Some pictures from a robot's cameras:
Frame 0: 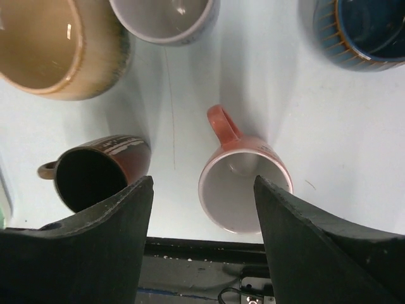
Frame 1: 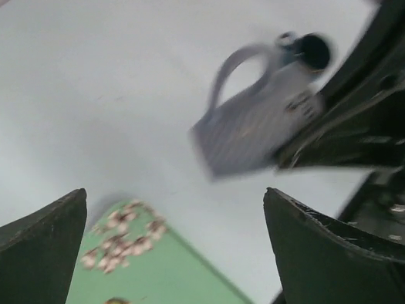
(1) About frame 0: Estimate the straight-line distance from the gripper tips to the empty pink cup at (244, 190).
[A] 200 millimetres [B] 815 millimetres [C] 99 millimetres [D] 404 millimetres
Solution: C
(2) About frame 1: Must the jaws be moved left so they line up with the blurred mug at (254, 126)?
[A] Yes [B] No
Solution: B
